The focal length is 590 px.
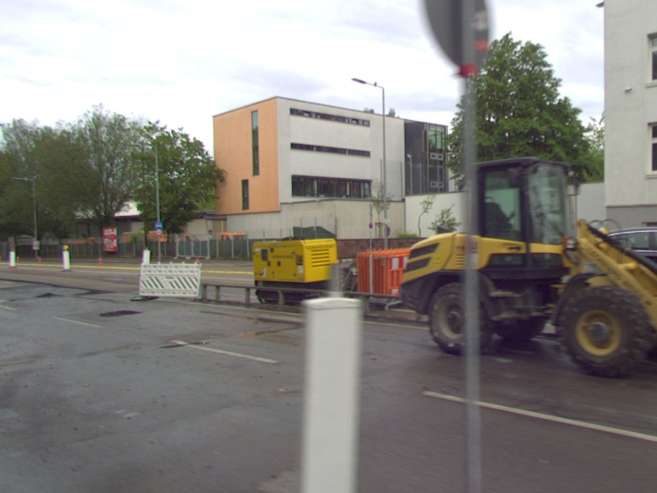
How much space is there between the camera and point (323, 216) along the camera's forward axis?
49.3 m

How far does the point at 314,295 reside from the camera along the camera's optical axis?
1429cm

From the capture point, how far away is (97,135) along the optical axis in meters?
72.8

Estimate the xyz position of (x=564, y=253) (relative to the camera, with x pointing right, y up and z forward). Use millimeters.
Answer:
(3118, -92, 7432)

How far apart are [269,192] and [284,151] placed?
388cm

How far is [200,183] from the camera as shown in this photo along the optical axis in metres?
60.5

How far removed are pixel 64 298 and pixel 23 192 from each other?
69458mm

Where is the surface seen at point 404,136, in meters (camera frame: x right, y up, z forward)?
(8.47, 11.72, 64.07)

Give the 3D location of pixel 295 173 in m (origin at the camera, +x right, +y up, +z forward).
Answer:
(-2.91, 6.54, 55.42)

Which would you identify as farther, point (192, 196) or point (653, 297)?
point (192, 196)

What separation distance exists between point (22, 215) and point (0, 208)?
2.98 metres

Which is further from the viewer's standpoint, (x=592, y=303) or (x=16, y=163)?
(x=16, y=163)

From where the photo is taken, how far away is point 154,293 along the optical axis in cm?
1833

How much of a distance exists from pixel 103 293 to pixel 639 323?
1918 centimetres

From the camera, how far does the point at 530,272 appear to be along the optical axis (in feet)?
24.1

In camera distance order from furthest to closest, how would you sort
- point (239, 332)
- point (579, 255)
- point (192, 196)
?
point (192, 196)
point (239, 332)
point (579, 255)

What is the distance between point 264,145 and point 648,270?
50.6m

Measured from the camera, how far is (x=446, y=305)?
315 inches

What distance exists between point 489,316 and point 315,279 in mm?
7141

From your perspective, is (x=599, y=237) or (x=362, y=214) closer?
(x=599, y=237)

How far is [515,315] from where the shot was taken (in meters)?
7.36

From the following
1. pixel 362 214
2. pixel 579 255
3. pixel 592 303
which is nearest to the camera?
pixel 592 303

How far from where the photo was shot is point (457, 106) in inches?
111
